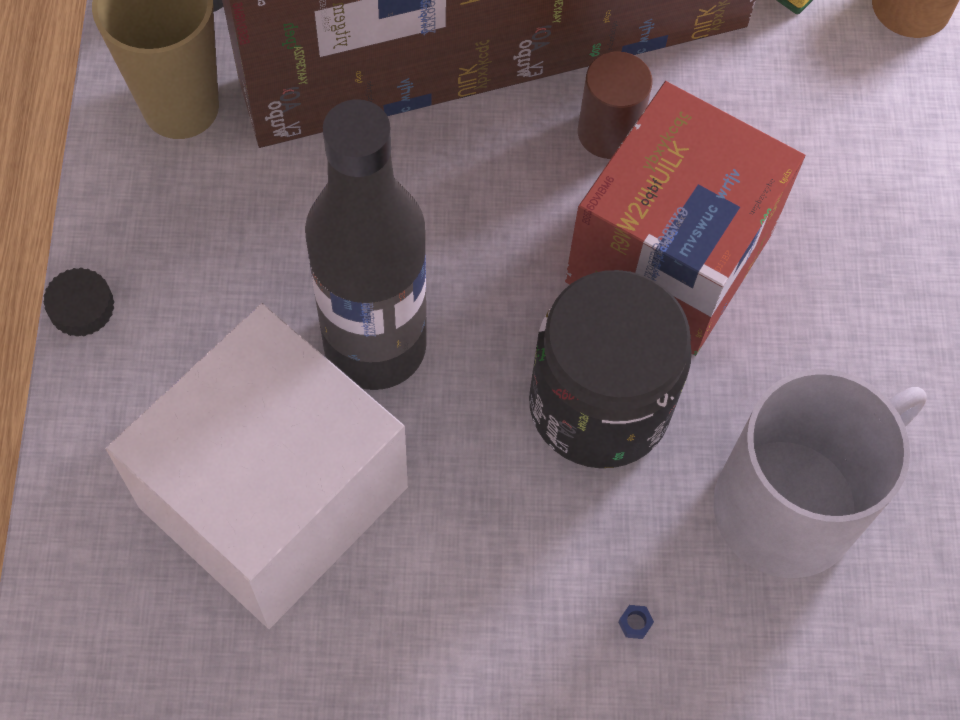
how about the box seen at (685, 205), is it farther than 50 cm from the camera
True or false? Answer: true
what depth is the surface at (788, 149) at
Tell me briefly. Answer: Its depth is about 84.1 cm.
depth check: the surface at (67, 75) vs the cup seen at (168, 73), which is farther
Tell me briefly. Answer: The surface at (67, 75) is the more distant one.
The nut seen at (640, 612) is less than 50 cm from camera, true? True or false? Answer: false
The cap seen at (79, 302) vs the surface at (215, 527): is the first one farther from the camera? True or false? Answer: true
